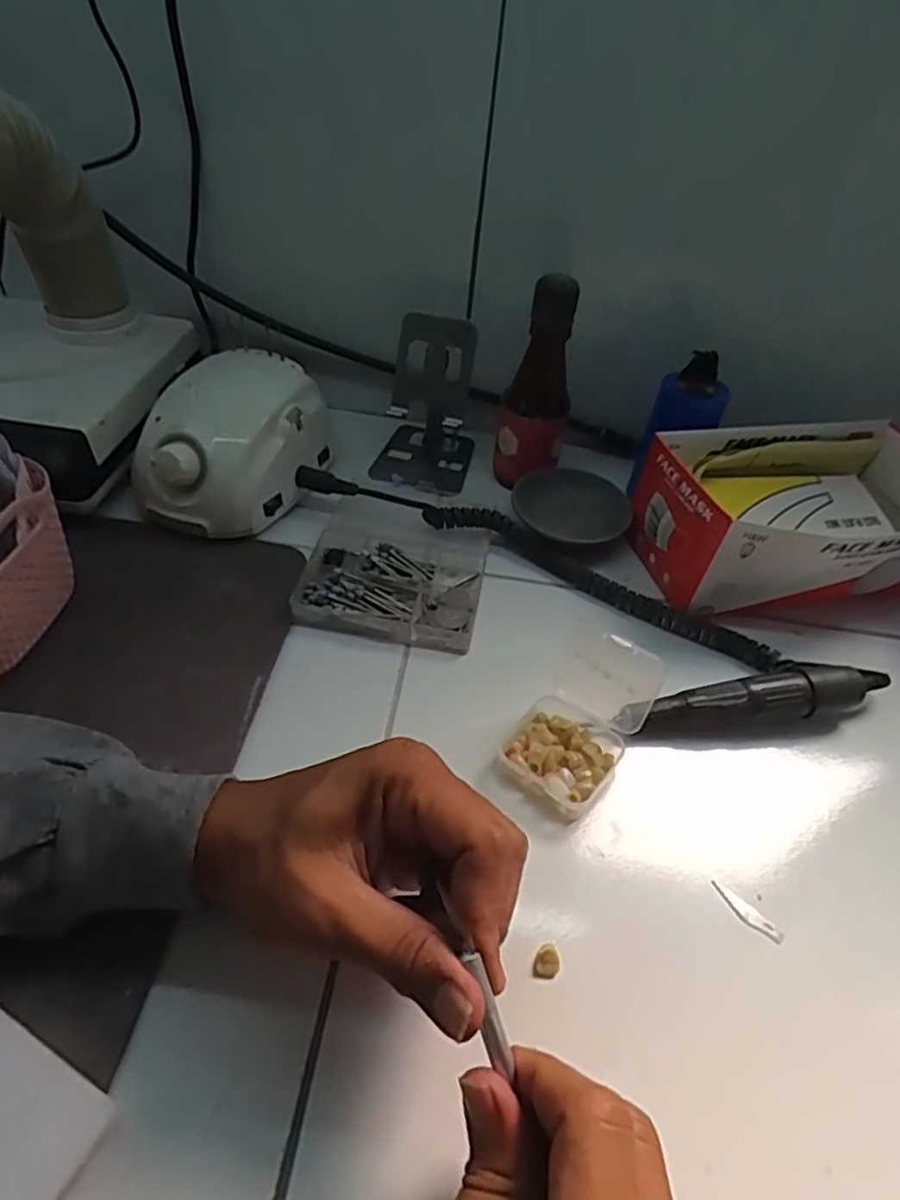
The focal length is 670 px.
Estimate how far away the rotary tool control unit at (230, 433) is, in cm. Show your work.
Endpoints: (133, 452), (331, 451)
Actual span ≈ 14.6 cm
Span in the image = √((331 - 133)² + (452 - 451)²) = 198 px
Distance = focal length · actual span / span in the image = 670 · 14.6 / 198 = 49.4 cm
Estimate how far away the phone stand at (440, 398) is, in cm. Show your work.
Endpoints: (453, 319), (414, 488)
Actual span ≈ 13.8 cm
Span in the image = √((453 - 414)² + (488 - 319)²) = 173 px
Distance = focal length · actual span / span in the image = 670 · 13.8 / 173 = 53.4 cm
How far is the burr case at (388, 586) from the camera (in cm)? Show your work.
Endpoints: (305, 564), (480, 597)
Actual span ≈ 12.2 cm
Span in the image = √((480 - 305)² + (597 - 564)²) = 178 px
Distance = focal length · actual span / span in the image = 670 · 12.2 / 178 = 45.9 cm
